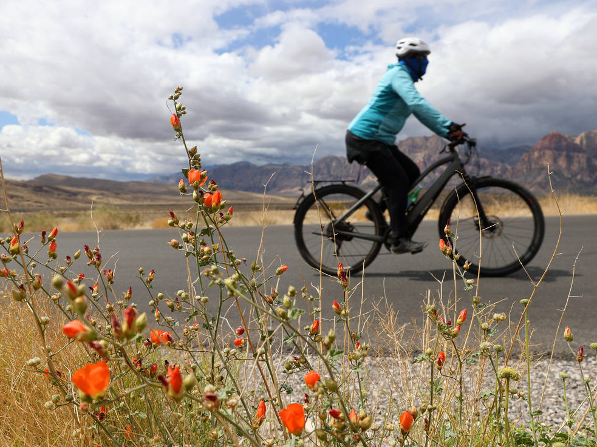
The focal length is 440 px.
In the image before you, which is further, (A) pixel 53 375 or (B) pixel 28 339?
(B) pixel 28 339

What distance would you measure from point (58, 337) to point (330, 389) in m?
1.61

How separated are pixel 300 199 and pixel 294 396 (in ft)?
10.5

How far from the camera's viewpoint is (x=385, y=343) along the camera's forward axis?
9.15 feet

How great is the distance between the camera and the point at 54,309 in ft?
7.90

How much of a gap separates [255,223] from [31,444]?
15.0m

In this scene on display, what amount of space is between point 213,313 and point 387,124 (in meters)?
2.90

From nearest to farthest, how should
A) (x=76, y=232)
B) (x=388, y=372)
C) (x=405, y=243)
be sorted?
(x=388, y=372), (x=405, y=243), (x=76, y=232)

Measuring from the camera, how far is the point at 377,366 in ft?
7.47

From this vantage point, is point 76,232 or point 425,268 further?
point 76,232

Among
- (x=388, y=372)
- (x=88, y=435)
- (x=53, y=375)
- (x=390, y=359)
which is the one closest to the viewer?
(x=53, y=375)

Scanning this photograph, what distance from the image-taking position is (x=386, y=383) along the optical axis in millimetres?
2244

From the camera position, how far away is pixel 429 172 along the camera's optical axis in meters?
5.41

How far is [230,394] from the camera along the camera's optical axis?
3.44 feet

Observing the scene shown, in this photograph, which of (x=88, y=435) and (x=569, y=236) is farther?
(x=569, y=236)

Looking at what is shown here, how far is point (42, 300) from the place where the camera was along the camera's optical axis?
8.36 ft

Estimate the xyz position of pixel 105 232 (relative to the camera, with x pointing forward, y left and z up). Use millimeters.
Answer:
(12814, 5585, -266)

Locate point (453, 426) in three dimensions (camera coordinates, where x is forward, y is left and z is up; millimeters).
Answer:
(1265, -447, -585)

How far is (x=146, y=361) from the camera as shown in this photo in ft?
5.62

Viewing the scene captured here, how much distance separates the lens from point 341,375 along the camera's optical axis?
1687mm

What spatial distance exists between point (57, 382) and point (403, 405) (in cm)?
122

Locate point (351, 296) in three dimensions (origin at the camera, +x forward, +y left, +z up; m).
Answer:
(4.34, -0.53, -0.72)

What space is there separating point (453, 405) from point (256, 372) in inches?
40.1
